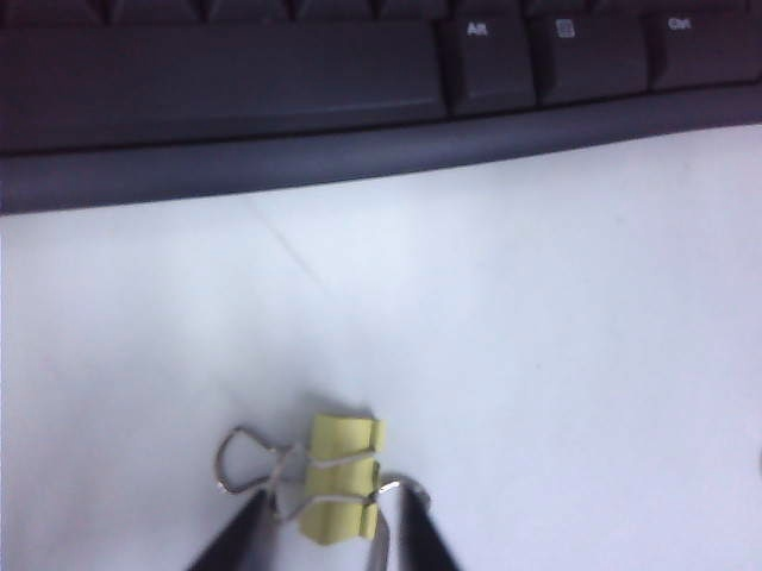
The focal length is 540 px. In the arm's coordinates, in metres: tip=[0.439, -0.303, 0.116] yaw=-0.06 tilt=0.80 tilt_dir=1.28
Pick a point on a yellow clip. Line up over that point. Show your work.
Yellow clip: at (342, 478)
Spot straight below the gripper: (322, 489)
Offset right in the picture: about 0.005 m
Offset up in the picture: about 0.002 m
Picture right, in the arm's axes = (cos(yaw), sin(yaw)) = (cos(-0.06), sin(-0.06)) = (0.998, -0.060)
Picture up, in the arm's axes = (-sin(yaw), cos(yaw)) = (0.060, 0.998)
Move = offset right * picture right + offset up * picture up = 0.005 * (0.998, -0.060) + 0.002 * (0.060, 0.998) = (0.005, 0.002) m
New position = tip + move = (0.439, -0.303) + (0.005, 0.002) = (0.444, -0.301) m
Length of the move = sqrt(0.005^2 + 0.002^2) = 0.005 m
Lined up before moving (within 0.02 m)? 0.005 < 0.02, so yes
